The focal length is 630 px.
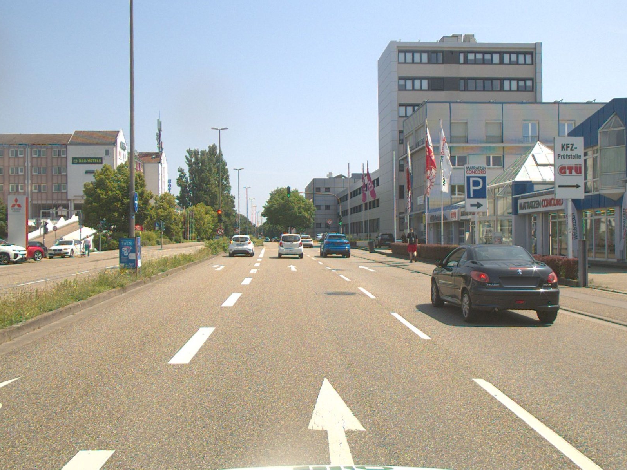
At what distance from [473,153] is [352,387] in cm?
6017

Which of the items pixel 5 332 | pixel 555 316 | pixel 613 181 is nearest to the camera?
pixel 5 332

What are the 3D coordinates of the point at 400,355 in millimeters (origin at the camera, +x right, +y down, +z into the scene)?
(1127, 1500, 8244)

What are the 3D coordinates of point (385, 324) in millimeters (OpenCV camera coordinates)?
(1261, 1498, 11171)

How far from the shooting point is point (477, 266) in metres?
11.4

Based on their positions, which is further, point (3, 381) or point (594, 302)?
point (594, 302)

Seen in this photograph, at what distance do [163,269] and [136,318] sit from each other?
11.5 meters

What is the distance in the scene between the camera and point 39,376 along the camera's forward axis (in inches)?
268

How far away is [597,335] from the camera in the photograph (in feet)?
33.0

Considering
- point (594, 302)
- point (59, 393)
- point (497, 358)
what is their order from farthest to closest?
point (594, 302)
point (497, 358)
point (59, 393)

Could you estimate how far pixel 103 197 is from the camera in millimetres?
78532

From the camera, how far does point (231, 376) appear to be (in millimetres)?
6963

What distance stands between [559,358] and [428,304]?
6.24 metres

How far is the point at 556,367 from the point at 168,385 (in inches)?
176

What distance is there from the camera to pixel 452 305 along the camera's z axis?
13.1 metres

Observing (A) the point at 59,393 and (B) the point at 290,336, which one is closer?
(A) the point at 59,393

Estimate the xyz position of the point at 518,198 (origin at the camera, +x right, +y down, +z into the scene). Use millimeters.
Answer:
(12925, -2192, 40044)

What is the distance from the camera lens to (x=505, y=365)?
7.61 m

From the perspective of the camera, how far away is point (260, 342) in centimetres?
908

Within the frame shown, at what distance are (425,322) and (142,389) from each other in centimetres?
623

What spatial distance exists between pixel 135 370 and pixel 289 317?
4.96 m

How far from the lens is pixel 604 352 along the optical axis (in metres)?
8.61

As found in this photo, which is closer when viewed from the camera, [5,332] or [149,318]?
[5,332]
